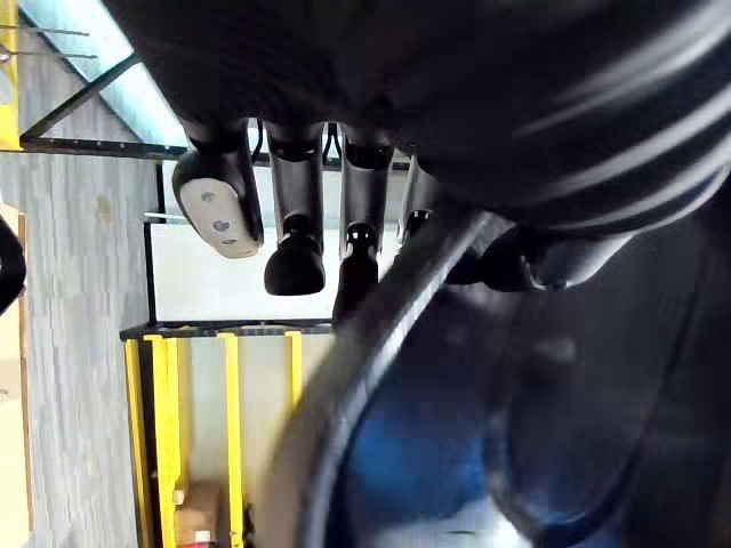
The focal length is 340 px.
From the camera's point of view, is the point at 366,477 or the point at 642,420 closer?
the point at 366,477

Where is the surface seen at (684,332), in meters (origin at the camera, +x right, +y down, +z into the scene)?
(0.134, 0.020, 0.150)

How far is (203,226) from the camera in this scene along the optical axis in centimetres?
11.5

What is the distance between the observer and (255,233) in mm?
127

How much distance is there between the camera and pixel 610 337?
0.494 feet

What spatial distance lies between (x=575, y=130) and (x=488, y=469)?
0.129 metres

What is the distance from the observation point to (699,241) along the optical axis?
0.473 ft

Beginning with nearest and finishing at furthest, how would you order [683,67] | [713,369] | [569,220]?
[683,67], [569,220], [713,369]

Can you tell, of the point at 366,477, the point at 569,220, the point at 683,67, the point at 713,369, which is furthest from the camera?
the point at 713,369

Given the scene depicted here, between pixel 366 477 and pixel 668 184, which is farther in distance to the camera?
pixel 366 477

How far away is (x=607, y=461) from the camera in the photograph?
15.5cm

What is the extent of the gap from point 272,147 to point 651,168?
0.313 ft

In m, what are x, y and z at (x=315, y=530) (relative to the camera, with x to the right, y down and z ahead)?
(-0.013, 0.054, 0.077)

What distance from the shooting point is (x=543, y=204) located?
68 millimetres

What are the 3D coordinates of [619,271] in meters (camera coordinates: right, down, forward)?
(0.103, -0.007, 0.146)

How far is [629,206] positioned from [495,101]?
3.3 cm

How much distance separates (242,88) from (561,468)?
0.180m

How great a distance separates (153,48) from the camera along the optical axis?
0.063 metres

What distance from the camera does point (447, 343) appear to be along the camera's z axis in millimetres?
119

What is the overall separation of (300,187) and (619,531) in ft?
0.660

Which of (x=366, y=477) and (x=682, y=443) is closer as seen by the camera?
(x=366, y=477)

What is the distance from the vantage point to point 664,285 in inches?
5.83

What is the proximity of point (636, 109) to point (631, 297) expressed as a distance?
0.409ft
